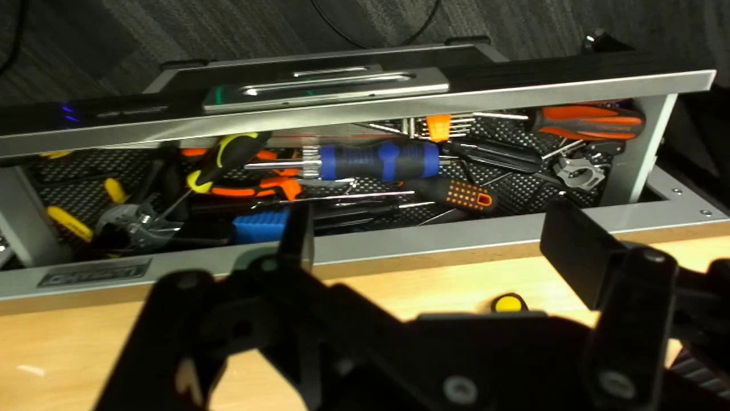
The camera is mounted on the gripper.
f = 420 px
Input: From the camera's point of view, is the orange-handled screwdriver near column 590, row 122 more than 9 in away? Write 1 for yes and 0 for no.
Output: 1
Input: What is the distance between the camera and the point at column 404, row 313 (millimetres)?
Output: The depth is 390 mm.
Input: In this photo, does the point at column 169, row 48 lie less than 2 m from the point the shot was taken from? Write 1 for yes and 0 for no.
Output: 1
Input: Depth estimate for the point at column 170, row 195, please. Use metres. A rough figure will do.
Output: The point at column 170, row 195 sits about 0.41 m away.
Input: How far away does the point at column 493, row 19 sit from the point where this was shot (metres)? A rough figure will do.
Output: The point at column 493, row 19 sits about 1.12 m away.
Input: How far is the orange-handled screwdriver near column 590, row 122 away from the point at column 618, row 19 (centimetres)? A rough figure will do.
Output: ~100 cm
